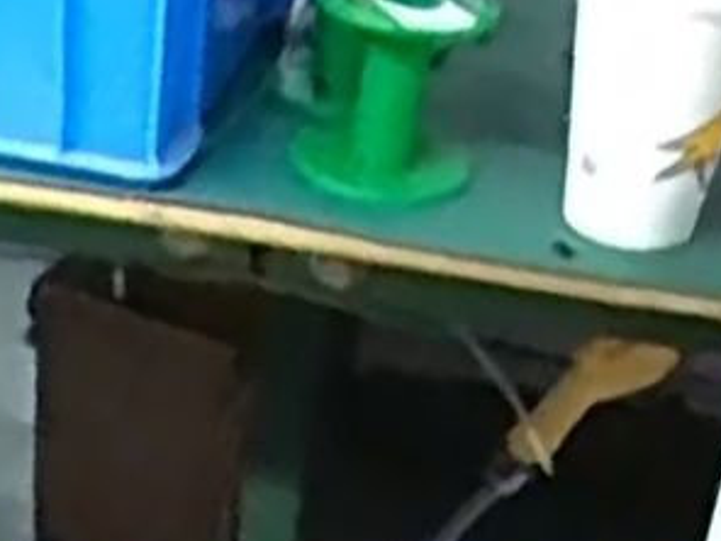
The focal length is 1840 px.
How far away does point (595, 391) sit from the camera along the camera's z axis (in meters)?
0.83

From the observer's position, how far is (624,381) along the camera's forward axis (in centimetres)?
82.5

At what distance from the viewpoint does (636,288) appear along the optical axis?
0.68 m

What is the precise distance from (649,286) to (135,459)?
1011 mm

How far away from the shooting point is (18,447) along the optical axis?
6.162 ft

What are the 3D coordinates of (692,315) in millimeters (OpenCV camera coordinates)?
(122, 17, 676)

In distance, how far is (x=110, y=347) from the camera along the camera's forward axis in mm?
1541

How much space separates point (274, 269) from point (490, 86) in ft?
0.41

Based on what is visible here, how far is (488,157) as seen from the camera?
0.77 metres

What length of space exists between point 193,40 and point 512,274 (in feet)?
0.47

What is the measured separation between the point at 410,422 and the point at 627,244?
759mm

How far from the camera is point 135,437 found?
160.3 cm

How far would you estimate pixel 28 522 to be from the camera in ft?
6.06

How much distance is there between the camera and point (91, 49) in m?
0.65

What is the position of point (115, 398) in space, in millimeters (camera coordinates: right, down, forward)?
(-211, 110, 1579)

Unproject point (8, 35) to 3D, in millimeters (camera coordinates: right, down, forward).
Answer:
(-124, -82, 649)

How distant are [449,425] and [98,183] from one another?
791 millimetres
